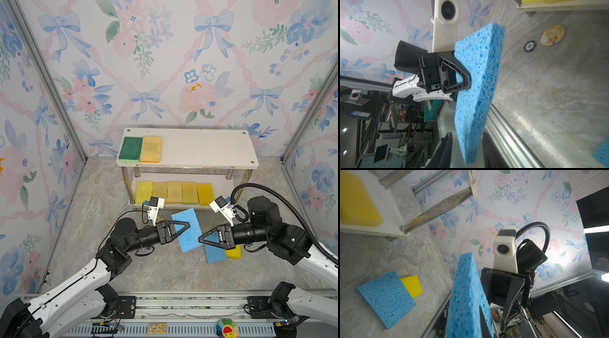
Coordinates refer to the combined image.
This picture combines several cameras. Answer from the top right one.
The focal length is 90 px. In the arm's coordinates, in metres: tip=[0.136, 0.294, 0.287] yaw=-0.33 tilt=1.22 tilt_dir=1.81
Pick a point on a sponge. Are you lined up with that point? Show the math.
Sponge: at (478, 79)
Where the gripper would land, going straight down: (556, 133)
Error right in the image ~ 0.033 m, ignoring height (the point only appears left of the landing spot because of the viewpoint)
Error up in the image ~ 0.044 m
Image right, in the arm's axes = (cos(yaw), sin(yaw)) = (cos(-0.33), sin(-0.33)) = (0.946, -0.324)
Image up, in the arm's axes = (-sin(yaw), cos(yaw)) = (0.324, 0.946)
Move = error right * image right + error up * image up = 0.033 * (0.946, -0.324) + 0.044 * (0.324, 0.946) = (0.045, 0.031) m
Target = tip + move = (0.136, 0.294) + (0.045, 0.031) = (0.181, 0.325) m
Distance to move = sqrt(0.045**2 + 0.031**2) = 0.055 m
Lined up (within 0.02 m)? 0.055 >= 0.02, so no
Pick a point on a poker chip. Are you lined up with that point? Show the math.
Poker chip: at (530, 46)
Where the gripper would land, going straight down: (556, 133)
Error right in the image ~ 0.016 m, ignoring height (the point only appears left of the landing spot because of the viewpoint)
Error up in the image ~ 0.260 m
Image right, in the arm's axes = (cos(yaw), sin(yaw)) = (cos(-0.33), sin(-0.33)) = (0.946, -0.324)
Image up, in the arm's axes = (-sin(yaw), cos(yaw)) = (0.324, 0.946)
Move = error right * image right + error up * image up = 0.016 * (0.946, -0.324) + 0.260 * (0.324, 0.946) = (0.099, 0.241) m
Target = tip + move = (0.136, 0.294) + (0.099, 0.241) = (0.235, 0.535) m
Distance to move = sqrt(0.099**2 + 0.241**2) = 0.261 m
Lined up (within 0.02 m)? 0.261 >= 0.02, so no
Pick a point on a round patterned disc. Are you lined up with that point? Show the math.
Round patterned disc: at (552, 34)
Where the gripper would land, going straight down: (556, 133)
Error right in the image ~ 0.077 m, ignoring height (the point only appears left of the landing spot because of the viewpoint)
Error up in the image ~ 0.247 m
Image right, in the arm's axes = (cos(yaw), sin(yaw)) = (cos(-0.33), sin(-0.33)) = (0.946, -0.324)
Image up, in the arm's axes = (-sin(yaw), cos(yaw)) = (0.324, 0.946)
Move = error right * image right + error up * image up = 0.077 * (0.946, -0.324) + 0.247 * (0.324, 0.946) = (0.153, 0.209) m
Target = tip + move = (0.136, 0.294) + (0.153, 0.209) = (0.289, 0.503) m
Distance to move = sqrt(0.153**2 + 0.209**2) = 0.259 m
Lined up (within 0.02 m)? 0.259 >= 0.02, so no
